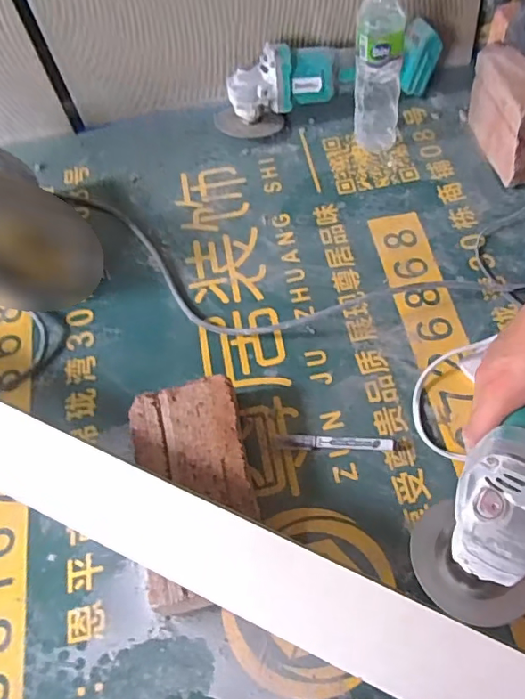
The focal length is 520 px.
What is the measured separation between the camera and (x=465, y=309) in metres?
0.612

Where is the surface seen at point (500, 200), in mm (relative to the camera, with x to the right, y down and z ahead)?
(320, -194, 703)

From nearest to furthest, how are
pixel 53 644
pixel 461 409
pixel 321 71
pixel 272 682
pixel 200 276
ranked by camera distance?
pixel 272 682
pixel 53 644
pixel 461 409
pixel 200 276
pixel 321 71

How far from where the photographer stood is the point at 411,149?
783mm

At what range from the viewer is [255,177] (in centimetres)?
78.4

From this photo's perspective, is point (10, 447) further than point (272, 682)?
Yes

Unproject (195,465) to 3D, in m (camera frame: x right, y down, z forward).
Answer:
(-0.062, 0.112, 0.493)

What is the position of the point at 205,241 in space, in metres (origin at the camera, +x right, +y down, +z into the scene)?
(-0.068, -0.131, 0.726)

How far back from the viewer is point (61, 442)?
480 mm

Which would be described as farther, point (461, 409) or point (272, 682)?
point (461, 409)

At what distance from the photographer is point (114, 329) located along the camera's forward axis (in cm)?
66.5

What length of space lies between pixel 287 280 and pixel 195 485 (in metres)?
0.297

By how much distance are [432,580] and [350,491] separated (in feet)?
0.527

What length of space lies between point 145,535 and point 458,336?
39.7 cm

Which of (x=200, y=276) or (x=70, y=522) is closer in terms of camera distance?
(x=70, y=522)

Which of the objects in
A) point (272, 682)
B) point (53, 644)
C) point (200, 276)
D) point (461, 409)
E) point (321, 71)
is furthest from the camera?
point (321, 71)

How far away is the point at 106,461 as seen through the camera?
1.523 ft

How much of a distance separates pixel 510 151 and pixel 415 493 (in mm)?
467

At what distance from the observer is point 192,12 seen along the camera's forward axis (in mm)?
787

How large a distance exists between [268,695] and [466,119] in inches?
31.58

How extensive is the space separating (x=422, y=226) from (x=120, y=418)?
44.1 cm

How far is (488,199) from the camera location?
0.704 metres

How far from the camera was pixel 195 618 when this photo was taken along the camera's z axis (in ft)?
1.490
